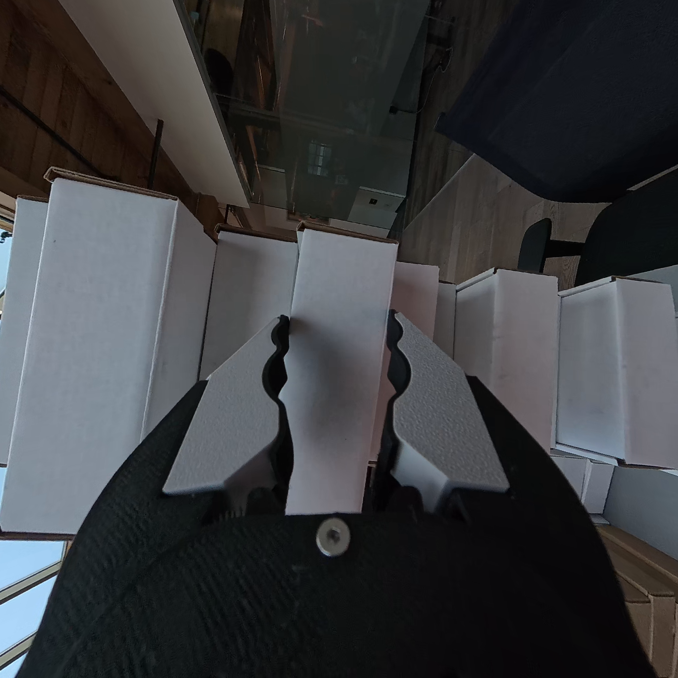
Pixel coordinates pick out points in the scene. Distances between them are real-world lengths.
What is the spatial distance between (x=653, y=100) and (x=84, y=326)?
939 millimetres

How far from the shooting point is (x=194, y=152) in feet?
10.281

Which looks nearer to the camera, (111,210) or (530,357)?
(111,210)

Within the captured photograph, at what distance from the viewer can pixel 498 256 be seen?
2146 mm

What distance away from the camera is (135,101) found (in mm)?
2517

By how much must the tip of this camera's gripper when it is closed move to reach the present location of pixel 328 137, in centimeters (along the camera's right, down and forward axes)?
(-11.2, -211.3, 284.4)

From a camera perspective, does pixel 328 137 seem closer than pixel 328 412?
No

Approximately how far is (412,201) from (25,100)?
4.039 m

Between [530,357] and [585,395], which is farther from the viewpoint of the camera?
[585,395]

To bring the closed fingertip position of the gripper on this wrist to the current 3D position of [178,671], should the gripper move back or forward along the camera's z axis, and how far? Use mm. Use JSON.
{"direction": "back", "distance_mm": 116}

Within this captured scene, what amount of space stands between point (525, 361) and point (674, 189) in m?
0.854

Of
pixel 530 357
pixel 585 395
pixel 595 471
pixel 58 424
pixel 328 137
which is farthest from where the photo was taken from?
pixel 328 137

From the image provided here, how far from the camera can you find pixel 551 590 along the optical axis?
0.146ft

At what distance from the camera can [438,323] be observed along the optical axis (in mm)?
290

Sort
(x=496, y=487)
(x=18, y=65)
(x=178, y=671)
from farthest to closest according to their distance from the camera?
1. (x=18, y=65)
2. (x=496, y=487)
3. (x=178, y=671)

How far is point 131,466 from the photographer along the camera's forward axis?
0.066 m

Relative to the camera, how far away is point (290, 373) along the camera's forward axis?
14.8cm

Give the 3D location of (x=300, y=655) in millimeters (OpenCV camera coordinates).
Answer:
(-5, 43, 38)

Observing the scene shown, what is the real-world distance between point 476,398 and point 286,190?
4674mm

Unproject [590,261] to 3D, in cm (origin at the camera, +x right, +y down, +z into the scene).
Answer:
(73.2, -22.7, 82.8)

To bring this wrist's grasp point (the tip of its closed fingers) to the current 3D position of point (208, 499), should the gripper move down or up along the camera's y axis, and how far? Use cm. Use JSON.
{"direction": "down", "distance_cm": 4.7}

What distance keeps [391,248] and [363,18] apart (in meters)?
2.494

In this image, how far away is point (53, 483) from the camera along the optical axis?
129mm

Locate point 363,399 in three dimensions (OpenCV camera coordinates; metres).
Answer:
(0.013, 0.032, 0.151)

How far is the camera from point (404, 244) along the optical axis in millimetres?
4457

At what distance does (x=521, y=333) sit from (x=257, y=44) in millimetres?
5849

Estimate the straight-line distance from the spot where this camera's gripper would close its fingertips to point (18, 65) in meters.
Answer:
3.257
